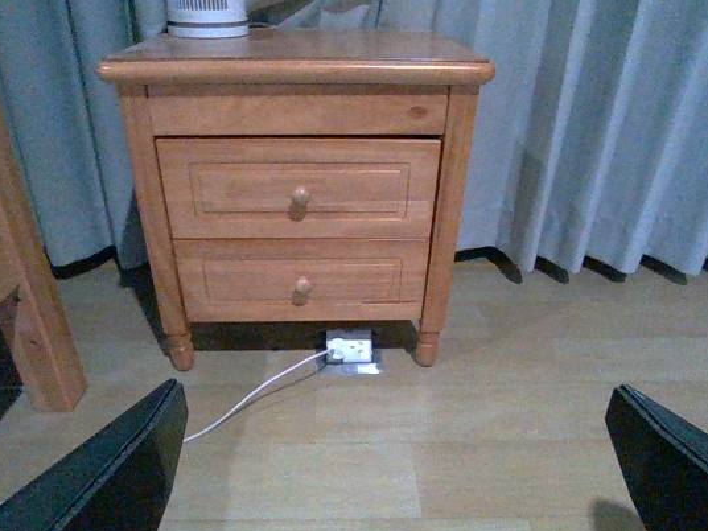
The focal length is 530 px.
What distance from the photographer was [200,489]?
2.159ft

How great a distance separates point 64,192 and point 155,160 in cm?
46.6

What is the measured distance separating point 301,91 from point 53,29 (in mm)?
552

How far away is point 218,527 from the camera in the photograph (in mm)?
610

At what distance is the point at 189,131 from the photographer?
2.118ft

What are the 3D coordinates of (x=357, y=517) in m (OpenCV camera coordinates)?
(0.004, 0.309, 0.630)

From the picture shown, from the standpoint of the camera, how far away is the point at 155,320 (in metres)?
0.99

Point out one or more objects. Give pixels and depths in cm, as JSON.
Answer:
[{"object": "nightstand", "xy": [296, 193], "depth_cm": 69.2}, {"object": "floor", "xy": [519, 366], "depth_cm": 89.3}]

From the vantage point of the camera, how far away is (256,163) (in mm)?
672

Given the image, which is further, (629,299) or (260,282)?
(629,299)

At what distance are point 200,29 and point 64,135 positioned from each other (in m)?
0.38

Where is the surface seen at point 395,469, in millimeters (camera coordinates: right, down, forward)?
(56, 274, 693)

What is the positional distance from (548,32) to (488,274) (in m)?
0.49

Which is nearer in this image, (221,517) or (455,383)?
(221,517)

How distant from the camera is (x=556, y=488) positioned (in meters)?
0.68

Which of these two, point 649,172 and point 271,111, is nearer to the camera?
point 271,111

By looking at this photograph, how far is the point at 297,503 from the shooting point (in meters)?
0.64

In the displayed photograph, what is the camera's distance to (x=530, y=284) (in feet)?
3.75
